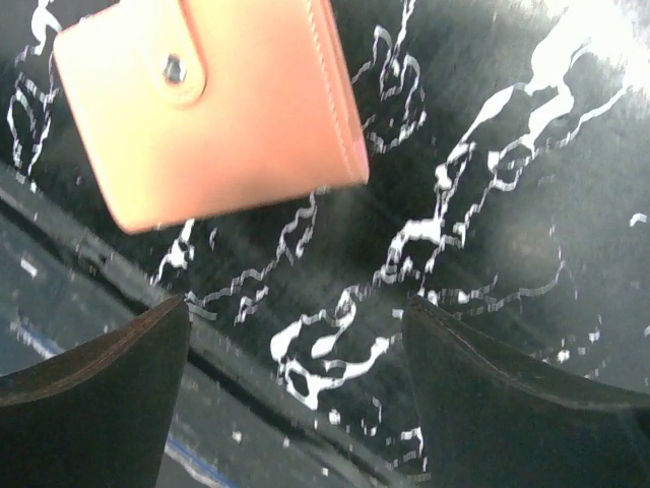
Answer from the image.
Depth-wise, of the spot at 21,155 and the spot at 597,135, the nearer is the spot at 597,135.
The spot at 141,460 and the spot at 21,155 sit about 0.17 m from each other.
The camera sees the spot at 266,173 at a depth of 0.15 m.
Between the spot at 302,139 and the spot at 152,463, the one lying at greater depth is the spot at 302,139.
A straight line from the spot at 266,173 to the spot at 597,135 would be 0.11 m long.
In the depth comparison of the spot at 532,232 and the spot at 141,460, the closer one is the spot at 141,460.
The distance separating the spot at 532,232 and the spot at 302,139 is roughly 0.09 m.
